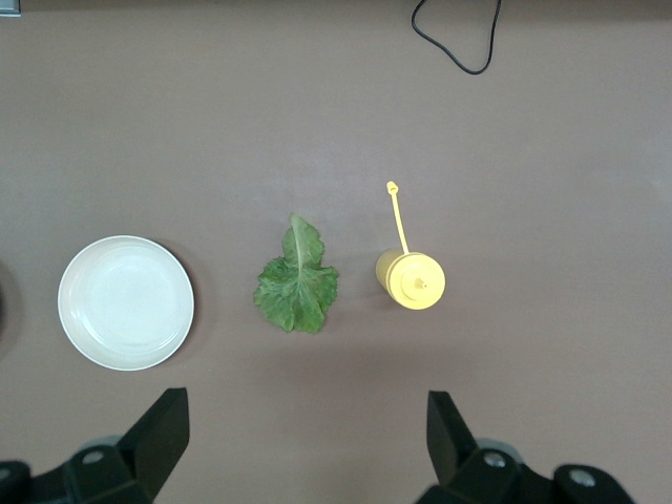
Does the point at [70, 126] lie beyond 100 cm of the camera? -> no
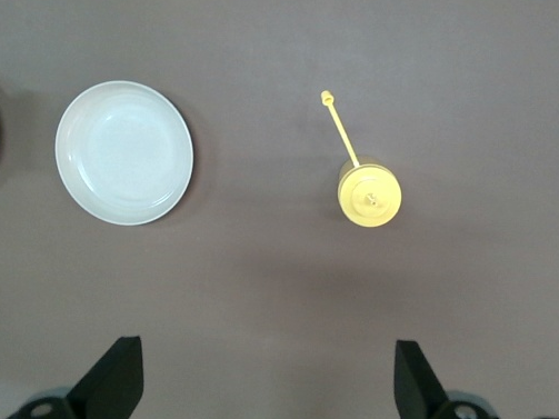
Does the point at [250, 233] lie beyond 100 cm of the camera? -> no
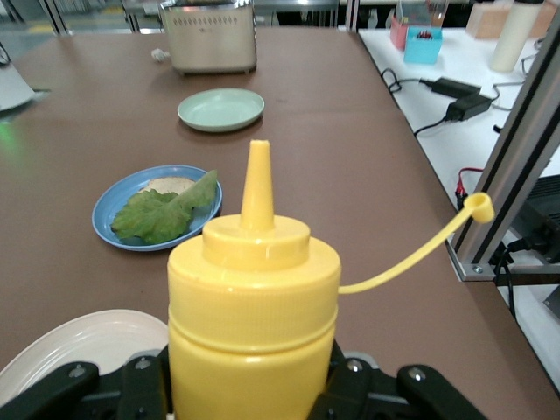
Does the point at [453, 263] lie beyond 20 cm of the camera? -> yes
